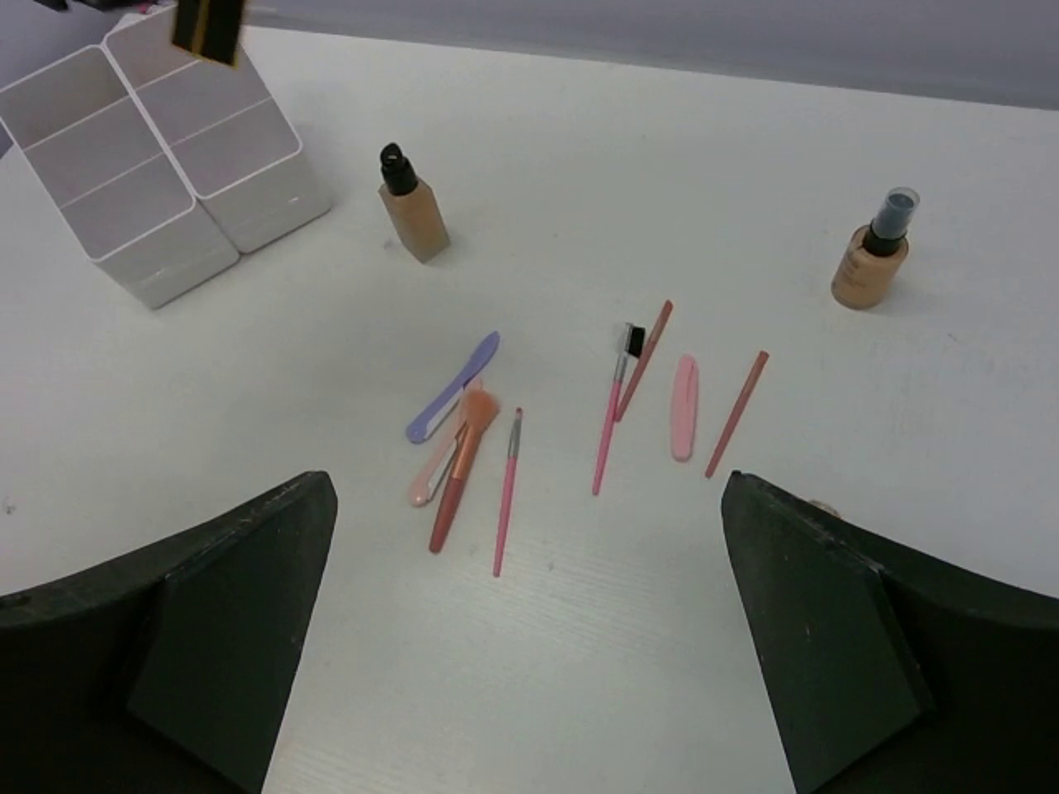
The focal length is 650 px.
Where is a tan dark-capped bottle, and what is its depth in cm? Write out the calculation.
Location: (409, 199)
Endpoints: (389, 212), (432, 191)
Apparent span = sqrt((432 - 389)^2 + (212 - 191)^2) = 48 px
True span ≈ 3.7 cm
Distance = focal length * true span / apparent span = 650 * 3.7 / 48 = 50.1 cm
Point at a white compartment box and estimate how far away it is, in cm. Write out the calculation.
Location: (71, 116)
Endpoints: (61, 214), (162, 146)
Apparent span = sqrt((162 - 61)^2 + (214 - 146)^2) = 122 px
True span ≈ 9.3 cm
Distance = focal length * true span / apparent span = 650 * 9.3 / 122 = 49.5 cm
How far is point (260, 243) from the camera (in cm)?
56.9
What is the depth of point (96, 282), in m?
0.585
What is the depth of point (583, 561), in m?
0.415
